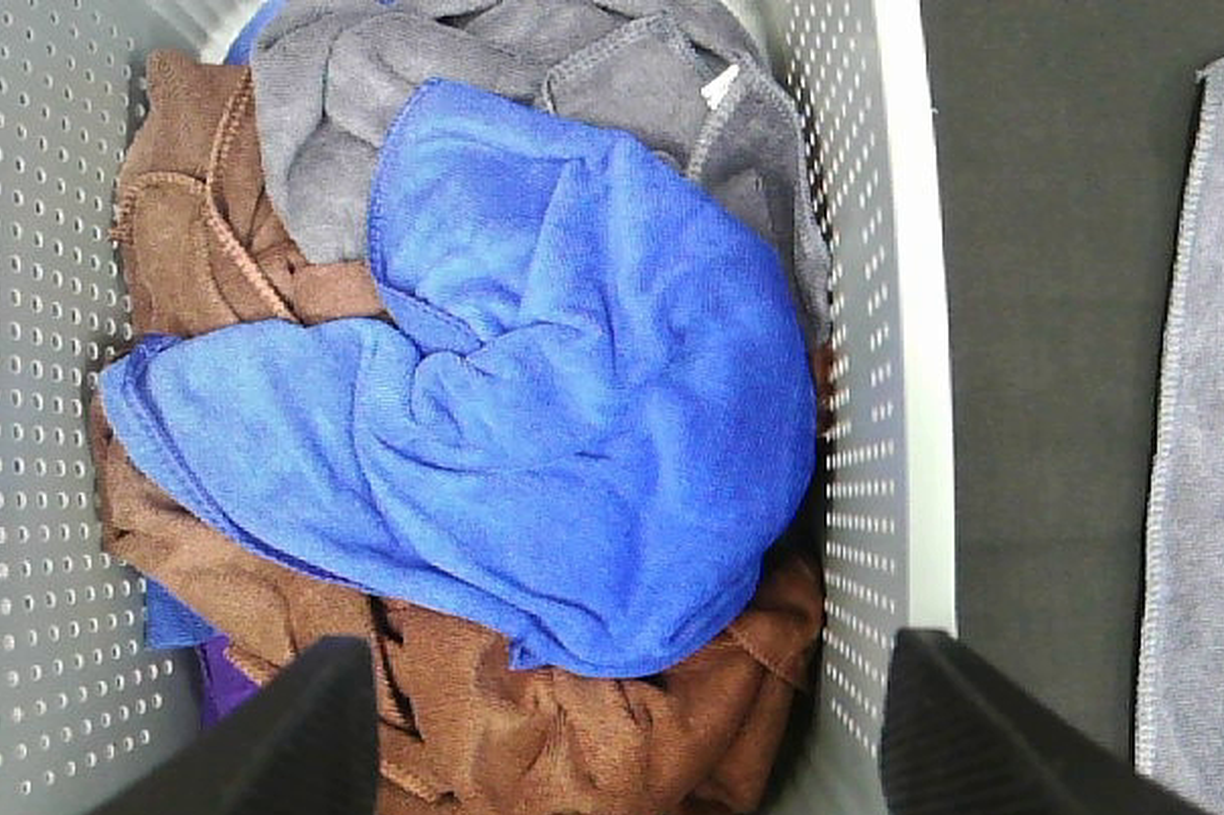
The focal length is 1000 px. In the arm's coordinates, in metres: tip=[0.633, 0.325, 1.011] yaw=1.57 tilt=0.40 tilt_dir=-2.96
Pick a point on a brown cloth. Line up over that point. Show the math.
Brown cloth: at (505, 761)
Spot straight below the gripper: (659, 552)
Error right in the image ≈ -0.049 m
Error up in the image ≈ -0.067 m
Image right, in the arm's axes = (cos(yaw), sin(yaw)) = (cos(1.57), sin(1.57)) = (0.001, 1.000)
Image up, in the arm's axes = (-sin(yaw), cos(yaw)) = (-1.000, 0.001)
Move = error right × image right + error up × image up = -0.049 × (0.001, 1.000) + (-0.067) × (-1.000, 0.001) = (0.067, -0.049) m
New position = tip + move = (0.633, 0.325) + (0.067, -0.049) = (0.700, 0.276) m
Distance to move = √(0.067² + (-0.049)²) = 0.083 m
Already lined up (within 0.02 m)? 0.083 ≥ 0.02, so no
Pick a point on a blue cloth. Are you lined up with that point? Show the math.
Blue cloth: at (564, 461)
Spot straight below the gripper: (659, 552)
Error right in the image ≈ -0.033 m
Error up in the image ≈ 0.031 m
Image right, in the arm's axes = (cos(yaw), sin(yaw)) = (cos(1.57), sin(1.57)) = (0.001, 1.000)
Image up, in the arm's axes = (-sin(yaw), cos(yaw)) = (-1.000, 0.001)
Move = error right × image right + error up × image up = -0.033 × (0.001, 1.000) + 0.031 × (-1.000, 0.001) = (-0.031, -0.033) m
New position = tip + move = (0.633, 0.325) + (-0.031, -0.033) = (0.602, 0.292) m
Distance to move = √((-0.031)² + (-0.033)²) = 0.045 m
Lined up (within 0.02 m)? 0.045 ≥ 0.02, so no
